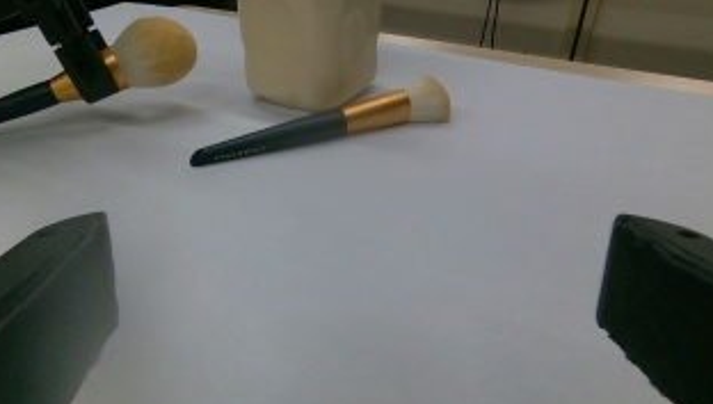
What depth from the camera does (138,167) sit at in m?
0.282

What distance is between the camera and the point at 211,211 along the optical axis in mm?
248

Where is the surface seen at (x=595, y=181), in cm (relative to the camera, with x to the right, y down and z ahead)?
(12.8, -1.1, 28.0)

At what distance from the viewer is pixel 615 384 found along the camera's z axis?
0.172 metres

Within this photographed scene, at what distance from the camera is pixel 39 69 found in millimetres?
424

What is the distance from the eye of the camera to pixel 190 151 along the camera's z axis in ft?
0.988

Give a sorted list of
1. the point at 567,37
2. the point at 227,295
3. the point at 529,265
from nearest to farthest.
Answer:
the point at 227,295 → the point at 529,265 → the point at 567,37

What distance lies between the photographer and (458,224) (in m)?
0.243

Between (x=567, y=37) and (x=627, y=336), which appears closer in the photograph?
(x=627, y=336)

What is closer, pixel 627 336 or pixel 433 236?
pixel 627 336

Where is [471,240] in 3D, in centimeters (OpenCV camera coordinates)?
(5.2, 1.8, 23.3)

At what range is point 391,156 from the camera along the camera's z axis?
0.299 meters

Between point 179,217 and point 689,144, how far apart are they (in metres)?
0.300

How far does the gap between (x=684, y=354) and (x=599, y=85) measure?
36.5 centimetres

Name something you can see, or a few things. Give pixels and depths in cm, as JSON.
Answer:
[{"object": "brush", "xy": [71, 78], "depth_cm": 30.2}]

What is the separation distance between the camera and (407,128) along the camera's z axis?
331mm

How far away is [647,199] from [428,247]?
0.402 feet

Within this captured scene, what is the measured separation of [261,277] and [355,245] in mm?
46
